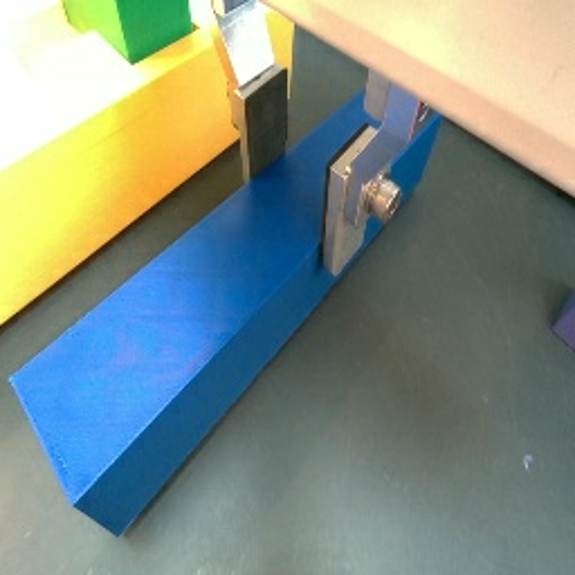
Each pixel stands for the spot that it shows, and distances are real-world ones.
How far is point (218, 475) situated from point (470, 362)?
0.118 meters

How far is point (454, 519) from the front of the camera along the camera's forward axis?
0.431 feet

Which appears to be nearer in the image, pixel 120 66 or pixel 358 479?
pixel 358 479

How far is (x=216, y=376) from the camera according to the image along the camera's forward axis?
0.113 metres

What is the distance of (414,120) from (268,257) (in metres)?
0.057

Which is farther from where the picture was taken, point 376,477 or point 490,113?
point 376,477

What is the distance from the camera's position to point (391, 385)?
6.09 inches

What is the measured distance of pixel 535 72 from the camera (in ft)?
0.157

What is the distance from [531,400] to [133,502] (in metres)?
0.165

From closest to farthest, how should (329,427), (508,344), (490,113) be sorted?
(490,113)
(329,427)
(508,344)

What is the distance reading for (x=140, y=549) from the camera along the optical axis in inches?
4.79

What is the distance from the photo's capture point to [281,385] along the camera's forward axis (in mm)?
152

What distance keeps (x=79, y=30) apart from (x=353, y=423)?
203 mm

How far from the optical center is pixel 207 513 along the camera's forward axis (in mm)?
128

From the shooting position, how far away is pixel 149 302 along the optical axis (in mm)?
114

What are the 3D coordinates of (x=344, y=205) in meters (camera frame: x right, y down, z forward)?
(0.020, -0.019, 0.112)

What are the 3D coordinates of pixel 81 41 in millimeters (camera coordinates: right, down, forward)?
(-95, -88, 166)

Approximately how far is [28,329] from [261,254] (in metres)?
0.114

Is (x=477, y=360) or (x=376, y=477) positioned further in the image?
(x=477, y=360)

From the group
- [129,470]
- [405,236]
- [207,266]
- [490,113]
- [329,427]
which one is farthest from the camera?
[405,236]

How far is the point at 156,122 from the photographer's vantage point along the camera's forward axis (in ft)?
0.545

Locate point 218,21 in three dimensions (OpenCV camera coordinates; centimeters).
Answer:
(-2.0, -6.5, 11.4)

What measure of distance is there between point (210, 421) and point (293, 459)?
0.037m
